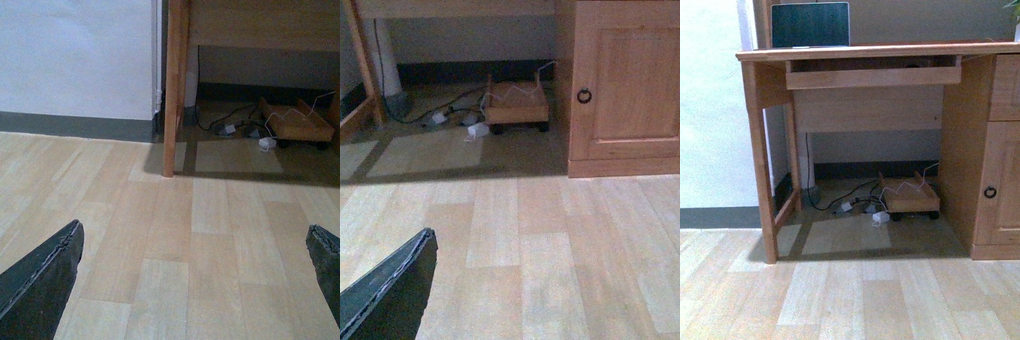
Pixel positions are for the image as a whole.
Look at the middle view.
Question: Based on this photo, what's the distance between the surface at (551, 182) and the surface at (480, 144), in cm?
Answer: 36.4

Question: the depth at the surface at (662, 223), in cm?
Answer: 88.5

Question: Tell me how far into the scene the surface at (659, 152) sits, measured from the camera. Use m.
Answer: 1.076

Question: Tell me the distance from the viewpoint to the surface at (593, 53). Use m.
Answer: 0.911

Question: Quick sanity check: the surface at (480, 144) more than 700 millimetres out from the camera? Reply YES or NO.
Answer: YES.

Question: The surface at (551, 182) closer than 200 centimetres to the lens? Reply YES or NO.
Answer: YES.

